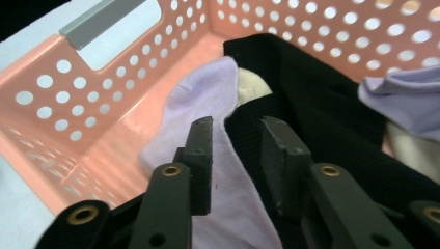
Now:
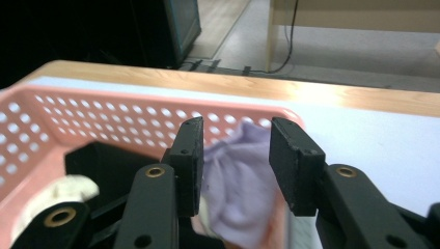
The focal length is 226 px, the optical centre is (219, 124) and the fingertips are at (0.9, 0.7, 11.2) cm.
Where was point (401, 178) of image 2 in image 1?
out of view
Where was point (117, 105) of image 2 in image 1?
out of view
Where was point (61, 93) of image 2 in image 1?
out of view
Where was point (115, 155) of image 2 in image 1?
[292, 55]
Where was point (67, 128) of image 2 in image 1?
[230, 12]
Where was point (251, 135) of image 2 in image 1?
out of view
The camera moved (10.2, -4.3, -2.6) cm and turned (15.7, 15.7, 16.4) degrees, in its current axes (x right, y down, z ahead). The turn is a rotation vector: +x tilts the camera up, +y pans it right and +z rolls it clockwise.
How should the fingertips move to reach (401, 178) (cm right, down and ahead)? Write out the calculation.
Match in image 1: out of view, so can't triangulate
Depth by eye ≈ 21.7 cm
Right of the camera ≈ 17.6 cm
Down from the camera ≈ 5.3 cm
From the fingertips = (right, down, depth) − fingertips = (17.6, 5.3, 21.7) − (0.9, 0.7, 11.2) = (16.7, 4.6, 10.5) cm
Between the fingers? no
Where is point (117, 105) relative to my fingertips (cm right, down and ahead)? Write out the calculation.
Match in image 1: out of view, so can't triangulate
Depth by eye ≈ 21.6 cm
Right of the camera = (x − centre x) × depth ÷ focal length = (117 − 219) × 21.6 ÷ 226 = -9.7 cm
Down from the camera = (y − centre y) × depth ÷ focal length = (105 − 124) × 21.6 ÷ 226 = -1.8 cm
From the fingertips = (right, down, depth) − fingertips = (-9.7, -1.8, 21.6) − (0.9, 0.7, 11.2) = (-10.6, -2.5, 10.4) cm
Between the fingers? no
